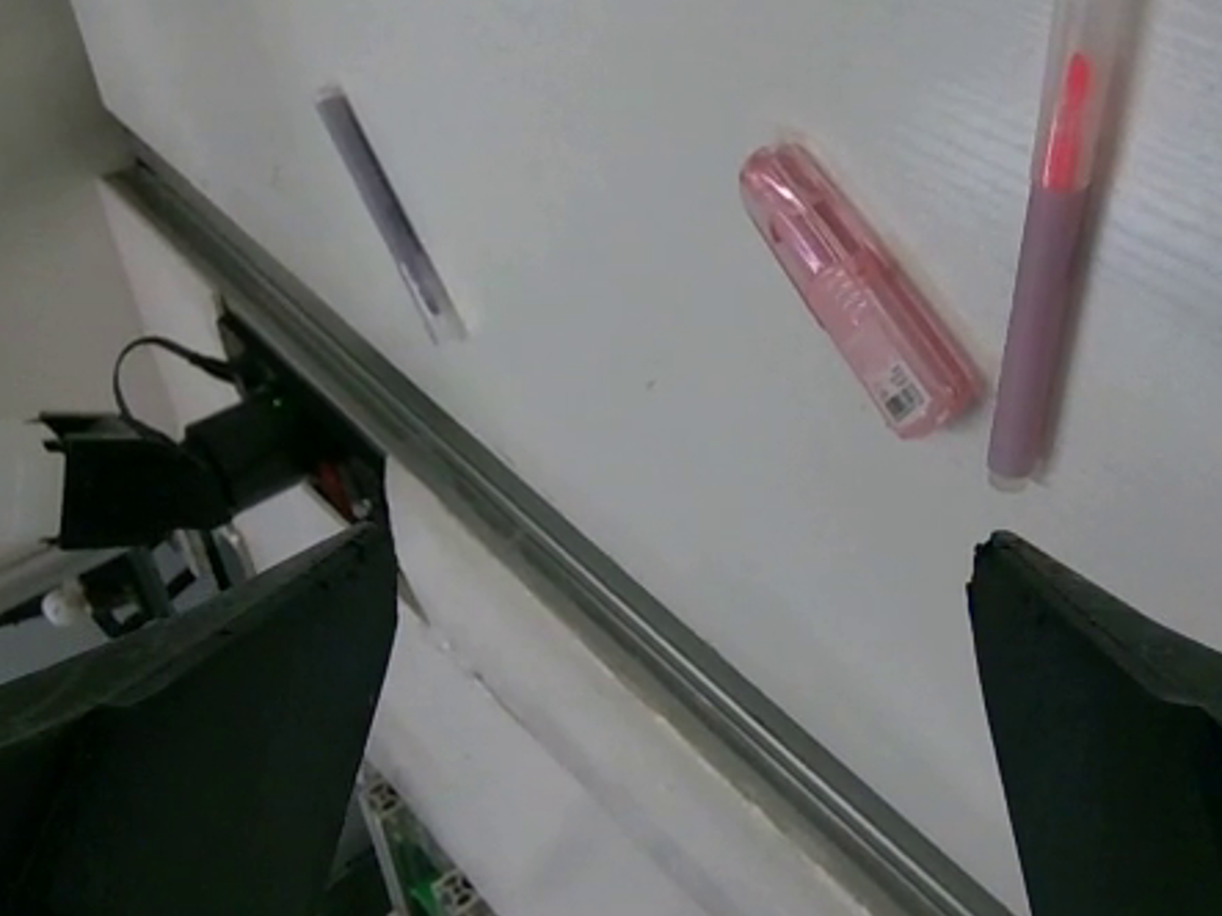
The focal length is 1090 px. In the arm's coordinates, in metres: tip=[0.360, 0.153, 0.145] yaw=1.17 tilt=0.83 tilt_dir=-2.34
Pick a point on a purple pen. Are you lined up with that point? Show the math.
Purple pen: at (1093, 17)
Spot straight below the gripper: (1142, 262)
Error right in the picture ~ -0.018 m
Error up in the picture ~ 0.047 m
Picture right, in the arm's axes = (cos(yaw), sin(yaw)) = (cos(1.17), sin(1.17)) = (0.390, 0.921)
Picture up, in the arm's axes = (-sin(yaw), cos(yaw)) = (-0.921, 0.390)
Move = error right * picture right + error up * picture up = -0.018 * (0.390, 0.921) + 0.047 * (-0.921, 0.390) = (-0.050, 0.002) m
New position = tip + move = (0.360, 0.153) + (-0.050, 0.002) = (0.310, 0.155) m
Distance to move = sqrt((-0.050)**2 + 0.002**2) = 0.050 m
Lined up (within 0.02 m)? 0.050 >= 0.02, so no
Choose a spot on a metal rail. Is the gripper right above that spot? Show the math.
Metal rail: at (922, 895)
Spot straight below the gripper: (1142, 262)
Error right in the picture ~ -0.028 m
Error up in the picture ~ -0.274 m
Picture right, in the arm's axes = (cos(yaw), sin(yaw)) = (cos(1.17), sin(1.17)) = (0.390, 0.921)
Picture up, in the arm's axes = (-sin(yaw), cos(yaw)) = (-0.921, 0.390)
Move = error right * picture right + error up * picture up = -0.028 * (0.390, 0.921) + (-0.274) * (-0.921, 0.390) = (0.241, -0.133) m
New position = tip + move = (0.360, 0.153) + (0.241, -0.133) = (0.601, 0.020) m
Distance to move = sqrt(0.241**2 + (-0.133)**2) = 0.275 m
Lined up (within 0.02 m)? 0.275 >= 0.02, so no
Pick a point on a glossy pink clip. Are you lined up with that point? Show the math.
Glossy pink clip: at (922, 379)
Spot straight below the gripper: (1142, 262)
Error right in the picture ~ -0.043 m
Error up in the picture ~ -0.044 m
Picture right, in the arm's axes = (cos(yaw), sin(yaw)) = (cos(1.17), sin(1.17)) = (0.390, 0.921)
Picture up, in the arm's axes = (-sin(yaw), cos(yaw)) = (-0.921, 0.390)
Move = error right * picture right + error up * picture up = -0.043 * (0.390, 0.921) + (-0.044) * (-0.921, 0.390) = (0.024, -0.057) m
New position = tip + move = (0.360, 0.153) + (0.024, -0.057) = (0.384, 0.096) m
Distance to move = sqrt(0.024**2 + (-0.057)**2) = 0.062 m
Lined up (within 0.02 m)? 0.062 >= 0.02, so no
